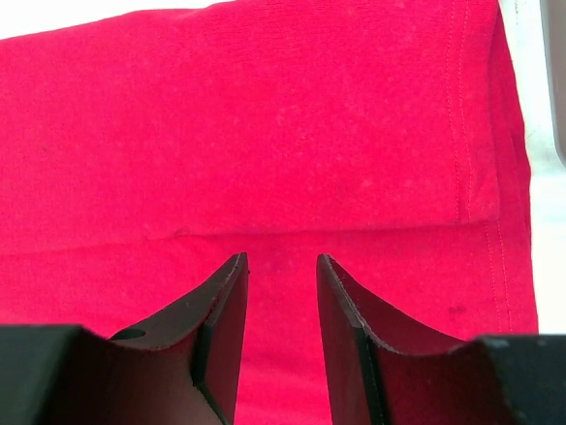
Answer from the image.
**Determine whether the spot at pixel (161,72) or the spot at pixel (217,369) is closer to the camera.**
The spot at pixel (217,369), it seems.

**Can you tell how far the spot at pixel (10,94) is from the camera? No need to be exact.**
Roughly 23 cm from the viewpoint.

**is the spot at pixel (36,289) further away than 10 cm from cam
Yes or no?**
yes

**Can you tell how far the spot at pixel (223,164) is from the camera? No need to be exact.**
22 cm from the camera.

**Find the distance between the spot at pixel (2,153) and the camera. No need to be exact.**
I'd estimate 23 cm.

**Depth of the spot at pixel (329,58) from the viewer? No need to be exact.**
I'd estimate 21 cm.

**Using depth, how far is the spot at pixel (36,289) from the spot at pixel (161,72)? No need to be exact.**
16 cm or so.

